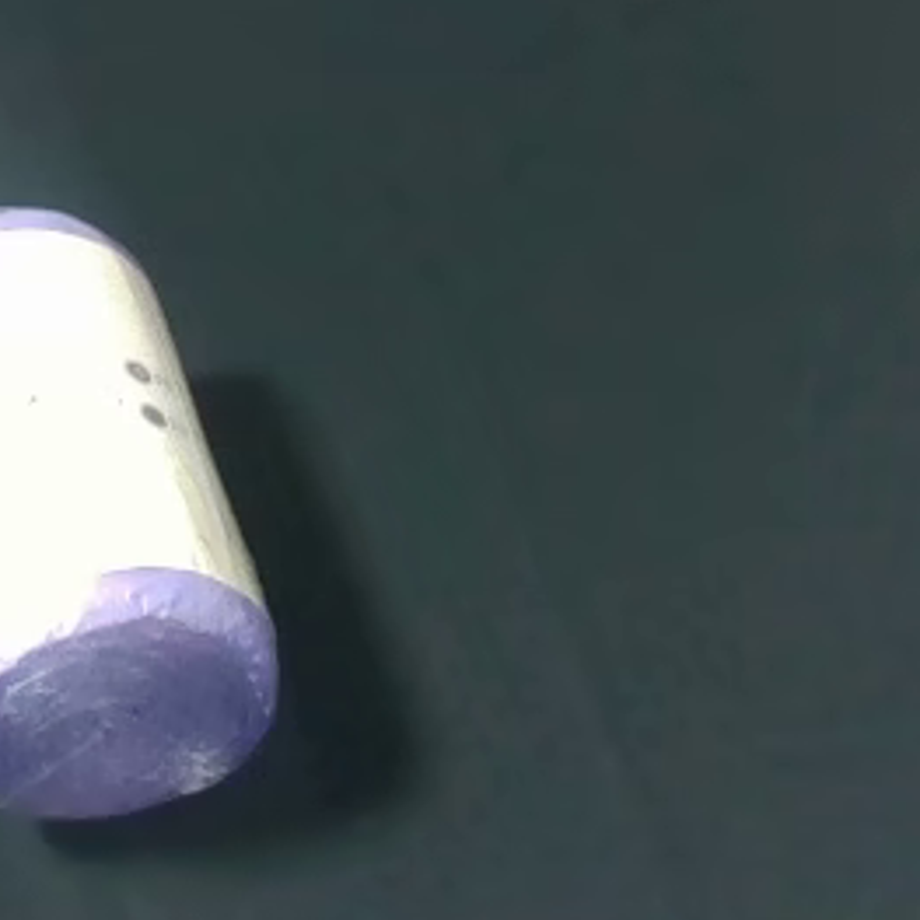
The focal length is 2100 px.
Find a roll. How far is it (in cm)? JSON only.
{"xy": [96, 648], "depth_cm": 37.6}
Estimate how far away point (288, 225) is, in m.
0.513
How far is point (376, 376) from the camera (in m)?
0.478
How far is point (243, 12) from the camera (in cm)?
57.0
